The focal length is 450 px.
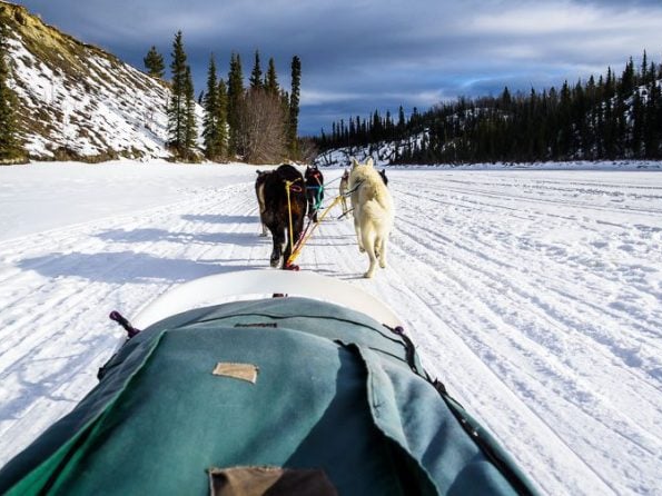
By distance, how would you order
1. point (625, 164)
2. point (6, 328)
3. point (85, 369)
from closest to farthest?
point (85, 369), point (6, 328), point (625, 164)

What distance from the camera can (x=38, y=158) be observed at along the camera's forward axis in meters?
28.8

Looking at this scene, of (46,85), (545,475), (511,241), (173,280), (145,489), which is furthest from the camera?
(46,85)

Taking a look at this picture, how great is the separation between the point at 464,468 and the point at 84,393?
2726 millimetres

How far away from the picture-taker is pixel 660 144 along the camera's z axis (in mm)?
72799

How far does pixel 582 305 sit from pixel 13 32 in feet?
163

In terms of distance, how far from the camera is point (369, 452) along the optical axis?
41.9 inches

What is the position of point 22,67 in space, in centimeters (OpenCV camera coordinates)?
(-2555, -1498, 3609)

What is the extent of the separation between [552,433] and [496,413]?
31 cm

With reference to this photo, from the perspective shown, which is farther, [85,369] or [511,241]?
[511,241]

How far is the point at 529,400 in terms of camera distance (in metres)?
3.01

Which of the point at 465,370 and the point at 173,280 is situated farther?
the point at 173,280

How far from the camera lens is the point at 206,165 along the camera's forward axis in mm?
42604

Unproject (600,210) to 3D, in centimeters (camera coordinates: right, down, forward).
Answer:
(663, -92, 1169)

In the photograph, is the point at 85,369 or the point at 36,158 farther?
the point at 36,158

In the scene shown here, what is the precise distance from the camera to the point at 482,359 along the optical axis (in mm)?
3582

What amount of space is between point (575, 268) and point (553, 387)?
3609mm

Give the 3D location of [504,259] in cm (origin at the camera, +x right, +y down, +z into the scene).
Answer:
(254, 17, 686)

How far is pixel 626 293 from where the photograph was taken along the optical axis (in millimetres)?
5186

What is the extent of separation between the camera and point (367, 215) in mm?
5893

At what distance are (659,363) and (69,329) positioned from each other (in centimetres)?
477

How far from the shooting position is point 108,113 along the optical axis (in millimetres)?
42643

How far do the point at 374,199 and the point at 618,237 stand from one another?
4.89m
